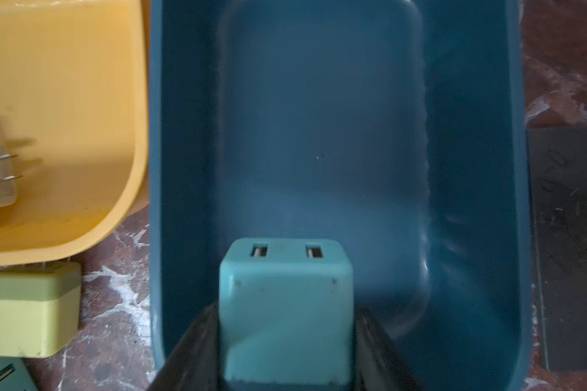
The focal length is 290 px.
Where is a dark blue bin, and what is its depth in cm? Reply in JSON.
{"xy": [473, 119], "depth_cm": 14.8}
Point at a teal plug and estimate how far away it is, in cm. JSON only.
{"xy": [284, 314], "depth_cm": 8.2}
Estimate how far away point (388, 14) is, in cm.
19.0
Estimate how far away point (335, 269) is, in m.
0.08
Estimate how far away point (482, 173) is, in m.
0.14
